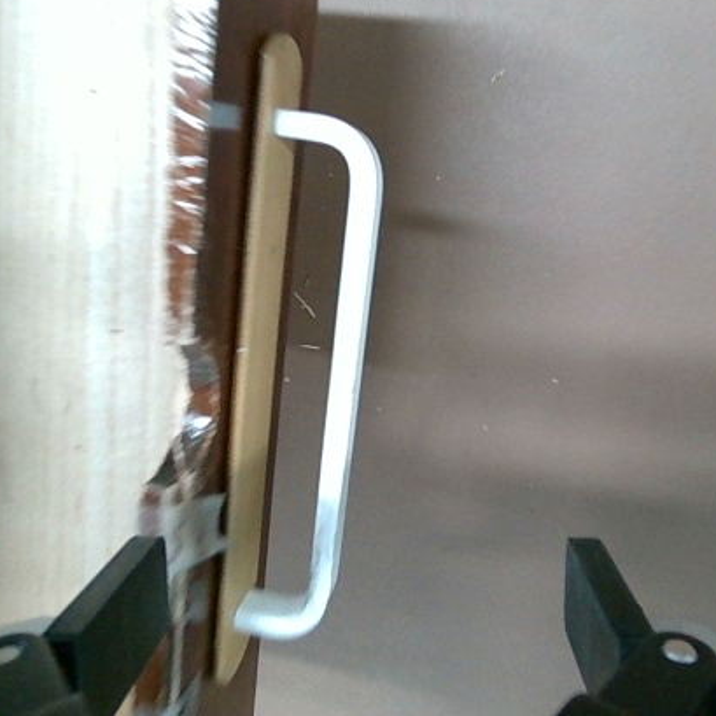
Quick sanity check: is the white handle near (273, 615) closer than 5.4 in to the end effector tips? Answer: yep
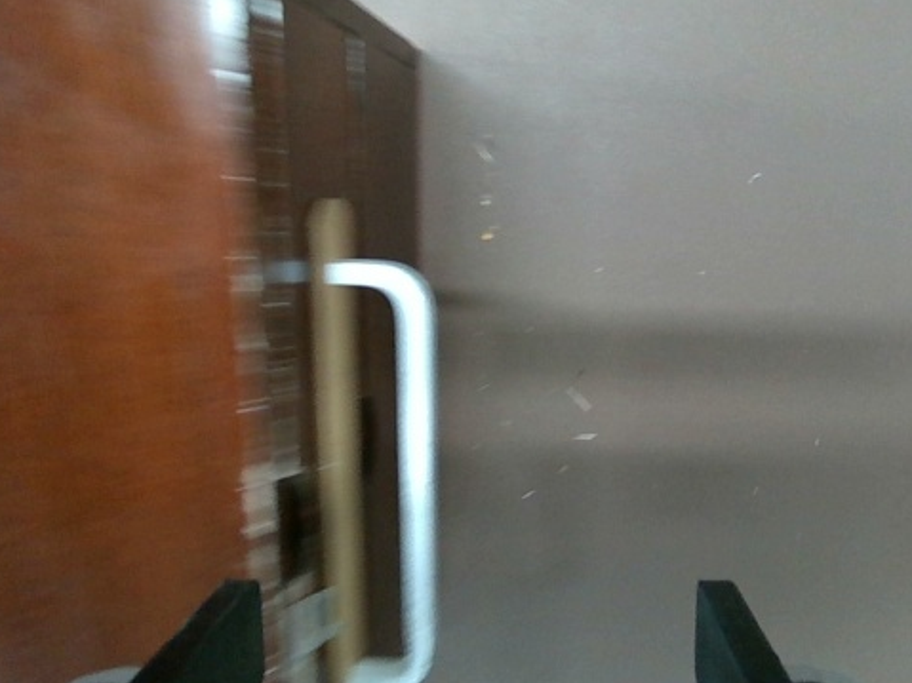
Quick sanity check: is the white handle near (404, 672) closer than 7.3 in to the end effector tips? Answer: yep
